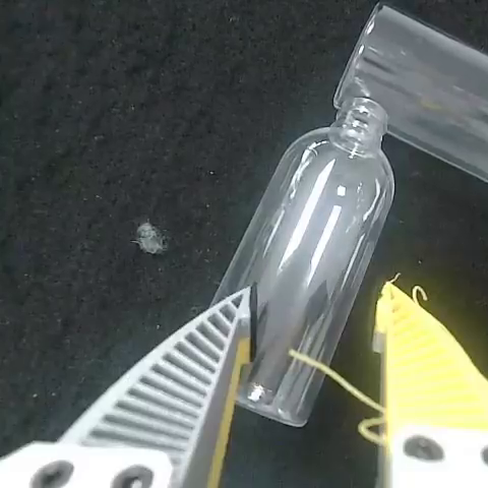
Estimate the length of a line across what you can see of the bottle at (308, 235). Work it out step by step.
True size ~ 10.9 cm
Edges: (242, 404), (363, 99)
Apparent size = sqrt((363 - 242)**2 + (404 - 99)**2) = 328 px
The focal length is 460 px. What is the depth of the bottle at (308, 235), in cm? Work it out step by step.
Depth = focal length * true size / apparent size = 460 * 10.9 / 328 = 15.3 cm
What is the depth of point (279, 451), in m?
0.159
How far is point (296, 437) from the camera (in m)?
0.161
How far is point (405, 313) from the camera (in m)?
0.119
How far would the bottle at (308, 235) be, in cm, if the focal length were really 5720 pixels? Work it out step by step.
Depth = focal length * true size / apparent size = 5720 * 10.9 / 328 = 190.1 cm
